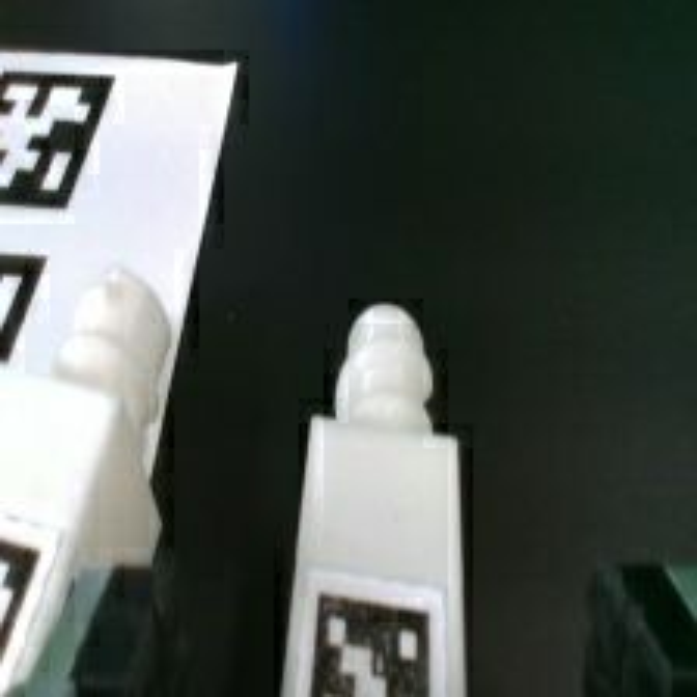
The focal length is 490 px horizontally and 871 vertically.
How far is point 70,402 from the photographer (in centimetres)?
10.0

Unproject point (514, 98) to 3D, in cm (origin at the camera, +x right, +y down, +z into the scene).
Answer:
(6.6, -5.7, 20.2)

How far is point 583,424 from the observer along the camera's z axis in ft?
0.453

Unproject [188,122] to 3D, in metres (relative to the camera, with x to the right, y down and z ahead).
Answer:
(-0.065, -0.048, 0.193)

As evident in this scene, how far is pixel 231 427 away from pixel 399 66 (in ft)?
0.399

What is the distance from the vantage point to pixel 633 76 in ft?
0.687

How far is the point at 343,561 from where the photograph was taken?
0.293 feet

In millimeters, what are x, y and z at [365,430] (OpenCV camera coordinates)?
(2, 10, 100)

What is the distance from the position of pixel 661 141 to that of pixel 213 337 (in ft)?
0.566

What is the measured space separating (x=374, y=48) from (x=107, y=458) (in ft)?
0.518

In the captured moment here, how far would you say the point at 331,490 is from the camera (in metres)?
0.095

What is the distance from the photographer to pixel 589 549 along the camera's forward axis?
0.404ft

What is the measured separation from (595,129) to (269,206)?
128mm

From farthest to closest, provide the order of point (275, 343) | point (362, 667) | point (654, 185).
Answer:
point (654, 185), point (275, 343), point (362, 667)

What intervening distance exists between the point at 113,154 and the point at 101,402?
4.06 inches

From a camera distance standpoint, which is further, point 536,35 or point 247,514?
point 536,35

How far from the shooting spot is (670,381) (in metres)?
0.144

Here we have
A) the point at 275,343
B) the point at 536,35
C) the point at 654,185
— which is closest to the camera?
the point at 275,343

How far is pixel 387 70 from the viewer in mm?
210

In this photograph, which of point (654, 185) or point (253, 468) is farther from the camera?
point (654, 185)

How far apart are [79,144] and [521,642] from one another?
0.179 meters

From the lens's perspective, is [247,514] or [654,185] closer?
[247,514]

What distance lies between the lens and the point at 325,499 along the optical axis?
0.309ft
